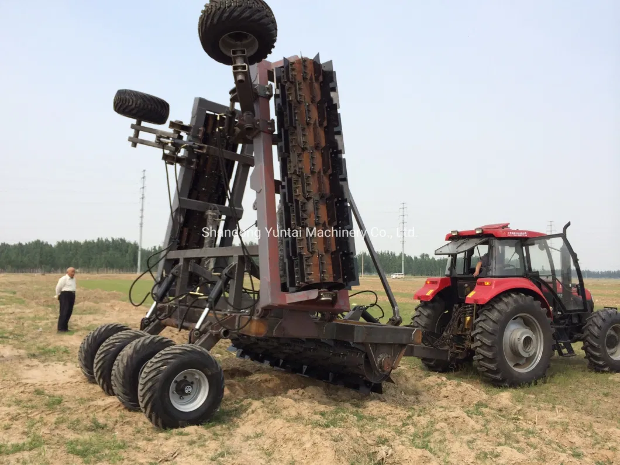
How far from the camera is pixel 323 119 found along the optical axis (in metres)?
5.22

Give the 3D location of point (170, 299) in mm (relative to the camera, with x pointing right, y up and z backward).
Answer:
(-1731, -835, -6051)

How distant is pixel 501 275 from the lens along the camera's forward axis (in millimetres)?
7223

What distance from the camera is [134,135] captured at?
6016mm

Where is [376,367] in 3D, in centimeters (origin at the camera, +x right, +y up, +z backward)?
(73, -148, -538)

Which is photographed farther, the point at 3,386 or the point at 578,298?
the point at 578,298

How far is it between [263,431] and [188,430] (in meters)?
0.63

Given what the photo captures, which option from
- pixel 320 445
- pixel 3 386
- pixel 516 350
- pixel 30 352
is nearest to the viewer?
pixel 320 445

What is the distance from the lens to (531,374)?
6617mm

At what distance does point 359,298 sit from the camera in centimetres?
2591

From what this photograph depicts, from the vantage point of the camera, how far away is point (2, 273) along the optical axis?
75438mm

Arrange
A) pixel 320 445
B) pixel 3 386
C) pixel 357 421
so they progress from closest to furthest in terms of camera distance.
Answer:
pixel 320 445
pixel 357 421
pixel 3 386

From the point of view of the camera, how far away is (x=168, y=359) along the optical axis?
418 cm

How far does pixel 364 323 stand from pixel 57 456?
3.54m

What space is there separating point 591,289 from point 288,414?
57.0 meters

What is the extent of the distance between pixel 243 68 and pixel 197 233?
8.57ft

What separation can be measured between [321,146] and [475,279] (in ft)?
12.8

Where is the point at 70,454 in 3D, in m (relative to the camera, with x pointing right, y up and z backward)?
(-1.74, -1.61, -3.53)

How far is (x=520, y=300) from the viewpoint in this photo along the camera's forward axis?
666 centimetres

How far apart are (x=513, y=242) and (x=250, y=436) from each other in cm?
515

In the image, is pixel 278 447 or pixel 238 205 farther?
pixel 238 205

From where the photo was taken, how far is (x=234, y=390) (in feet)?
17.9

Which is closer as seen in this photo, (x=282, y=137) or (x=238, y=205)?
(x=282, y=137)
